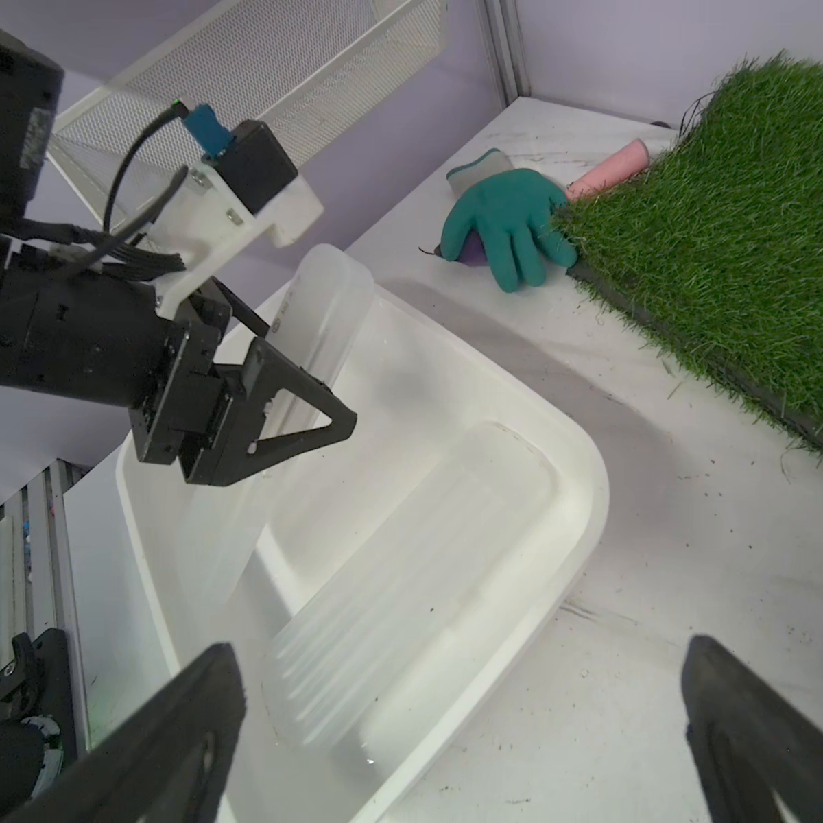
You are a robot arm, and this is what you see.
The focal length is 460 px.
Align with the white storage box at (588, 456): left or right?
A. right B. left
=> A
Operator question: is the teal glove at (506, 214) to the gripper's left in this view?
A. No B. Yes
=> A
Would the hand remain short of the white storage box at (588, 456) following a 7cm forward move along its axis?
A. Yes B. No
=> A
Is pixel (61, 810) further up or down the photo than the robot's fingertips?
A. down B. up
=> A
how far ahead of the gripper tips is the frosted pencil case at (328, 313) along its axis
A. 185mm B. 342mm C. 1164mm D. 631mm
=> A
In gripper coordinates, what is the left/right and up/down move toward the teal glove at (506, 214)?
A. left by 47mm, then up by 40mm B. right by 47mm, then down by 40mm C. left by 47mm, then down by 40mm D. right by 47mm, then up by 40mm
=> D
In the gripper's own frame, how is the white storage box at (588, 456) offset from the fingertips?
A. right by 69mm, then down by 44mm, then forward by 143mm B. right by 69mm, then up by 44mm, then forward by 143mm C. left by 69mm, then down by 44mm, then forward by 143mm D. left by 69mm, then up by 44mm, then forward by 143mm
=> A
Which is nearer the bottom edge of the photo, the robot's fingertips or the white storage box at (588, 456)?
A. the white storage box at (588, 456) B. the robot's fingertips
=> B
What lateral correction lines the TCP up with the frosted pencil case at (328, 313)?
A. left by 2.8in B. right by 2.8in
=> A
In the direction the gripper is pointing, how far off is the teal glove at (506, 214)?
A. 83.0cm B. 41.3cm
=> B
